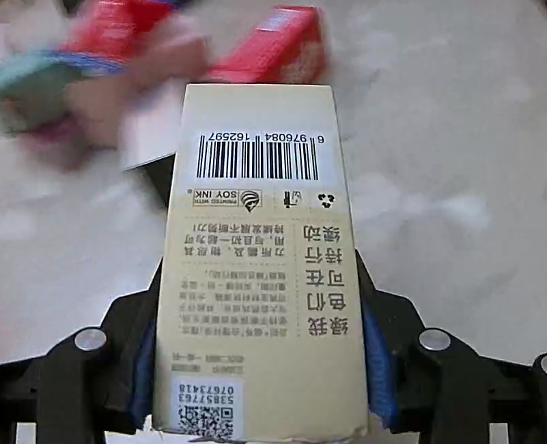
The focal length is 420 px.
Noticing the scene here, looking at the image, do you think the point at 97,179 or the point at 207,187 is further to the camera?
the point at 97,179

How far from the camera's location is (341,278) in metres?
0.10

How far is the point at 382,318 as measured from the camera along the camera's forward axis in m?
0.09

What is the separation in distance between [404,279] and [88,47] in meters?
0.23

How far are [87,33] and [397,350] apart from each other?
0.816 feet

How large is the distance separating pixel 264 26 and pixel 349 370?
24.5 cm

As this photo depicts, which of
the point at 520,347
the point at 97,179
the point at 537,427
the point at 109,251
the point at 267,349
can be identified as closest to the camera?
the point at 537,427

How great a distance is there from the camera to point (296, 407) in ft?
0.27

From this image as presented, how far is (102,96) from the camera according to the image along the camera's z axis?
255 millimetres

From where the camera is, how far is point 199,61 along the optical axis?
26.3cm

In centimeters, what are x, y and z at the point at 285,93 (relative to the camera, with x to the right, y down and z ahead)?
(0.4, -3.8, 11.9)

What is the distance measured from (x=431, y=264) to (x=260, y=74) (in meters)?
0.14

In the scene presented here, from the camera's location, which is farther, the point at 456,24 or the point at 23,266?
the point at 456,24

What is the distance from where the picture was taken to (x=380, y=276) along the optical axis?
0.646ft

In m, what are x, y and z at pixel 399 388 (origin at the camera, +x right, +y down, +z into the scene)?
(0.024, 0.033, 0.075)

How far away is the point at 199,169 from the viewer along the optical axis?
0.11m

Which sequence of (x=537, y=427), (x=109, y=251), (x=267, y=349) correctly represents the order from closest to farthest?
(x=537, y=427)
(x=267, y=349)
(x=109, y=251)

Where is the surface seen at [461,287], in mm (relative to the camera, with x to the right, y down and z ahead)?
(89, 34, 184)

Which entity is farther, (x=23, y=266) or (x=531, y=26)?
(x=531, y=26)

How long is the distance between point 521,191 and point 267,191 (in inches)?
6.82

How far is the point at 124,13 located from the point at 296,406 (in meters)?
0.24

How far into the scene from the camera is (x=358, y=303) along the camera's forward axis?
0.09 meters

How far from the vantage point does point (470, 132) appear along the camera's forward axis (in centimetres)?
23.8
